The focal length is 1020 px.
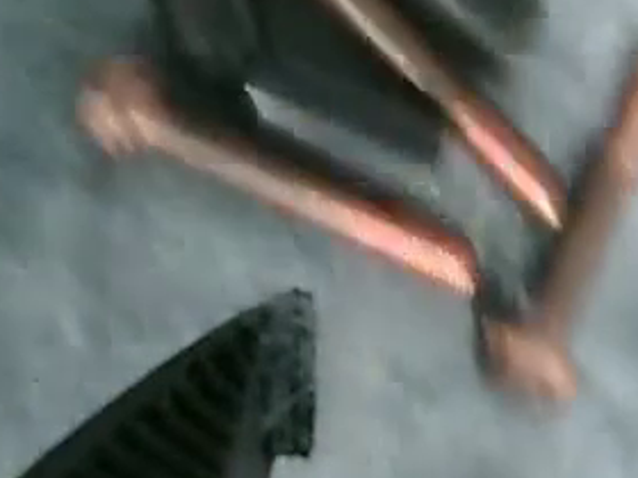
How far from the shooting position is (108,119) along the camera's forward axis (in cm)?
17.3

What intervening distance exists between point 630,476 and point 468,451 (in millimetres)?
32

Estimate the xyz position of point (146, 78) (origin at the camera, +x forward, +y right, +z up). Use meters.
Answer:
(0.175, -0.029, 0.027)

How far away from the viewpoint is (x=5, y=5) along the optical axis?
18.4 cm

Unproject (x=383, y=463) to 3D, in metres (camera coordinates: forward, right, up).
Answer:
(0.189, 0.012, -0.040)

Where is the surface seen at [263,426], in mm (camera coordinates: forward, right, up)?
(113, -6, -20)

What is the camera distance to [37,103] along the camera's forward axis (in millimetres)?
184

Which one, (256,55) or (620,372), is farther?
(620,372)

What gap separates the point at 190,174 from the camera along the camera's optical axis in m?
0.19

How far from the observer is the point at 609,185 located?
0.19m

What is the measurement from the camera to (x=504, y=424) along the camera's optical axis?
0.19 meters

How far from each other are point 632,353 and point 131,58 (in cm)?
10.9

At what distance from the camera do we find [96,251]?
0.603 feet

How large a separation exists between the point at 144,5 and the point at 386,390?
0.08 m

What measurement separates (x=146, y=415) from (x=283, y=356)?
0.02 meters

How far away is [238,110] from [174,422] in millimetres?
87

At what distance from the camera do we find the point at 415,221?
186 mm

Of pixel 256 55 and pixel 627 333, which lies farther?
pixel 627 333

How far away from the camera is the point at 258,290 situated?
0.615 feet
